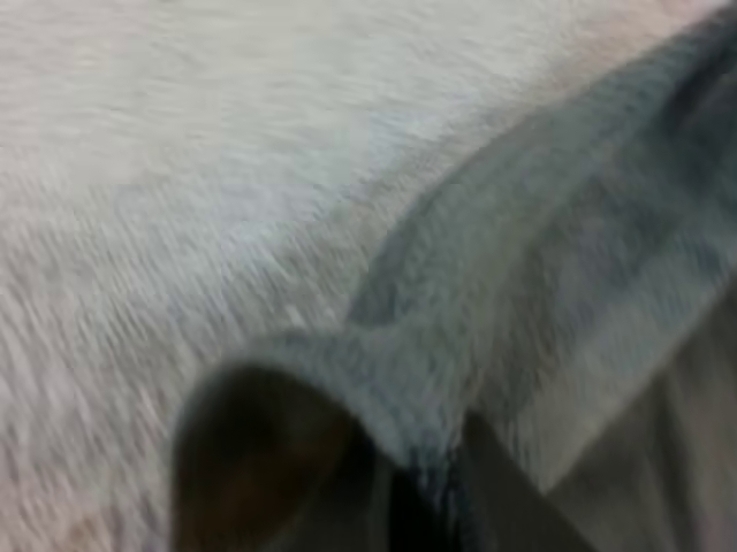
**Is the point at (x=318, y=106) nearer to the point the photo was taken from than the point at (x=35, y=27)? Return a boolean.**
false

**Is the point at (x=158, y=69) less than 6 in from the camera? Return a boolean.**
false

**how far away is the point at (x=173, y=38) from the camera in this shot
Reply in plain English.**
Roughly 7.9 in.

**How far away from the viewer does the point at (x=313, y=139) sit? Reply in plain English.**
8.3 in or so.

